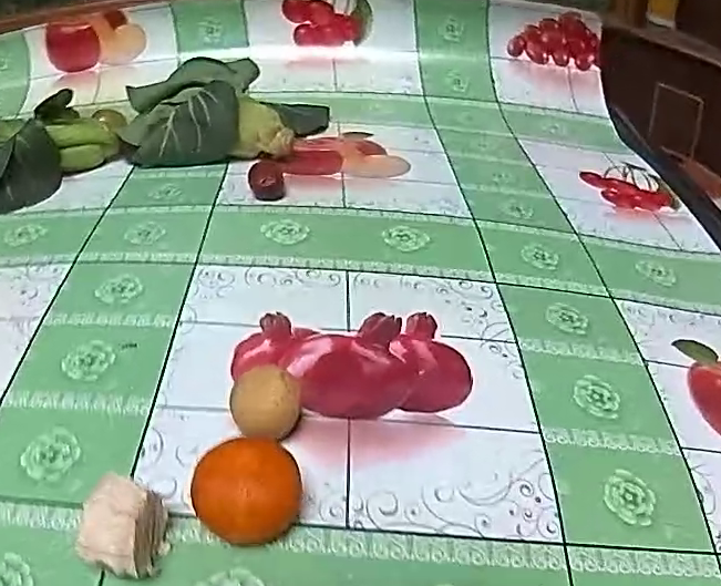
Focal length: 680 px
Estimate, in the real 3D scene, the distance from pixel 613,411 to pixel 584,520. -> 58 millimeters.
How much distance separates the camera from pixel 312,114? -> 471 millimeters.
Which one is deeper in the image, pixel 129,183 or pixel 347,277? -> Pixel 129,183.
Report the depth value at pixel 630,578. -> 187 millimeters.
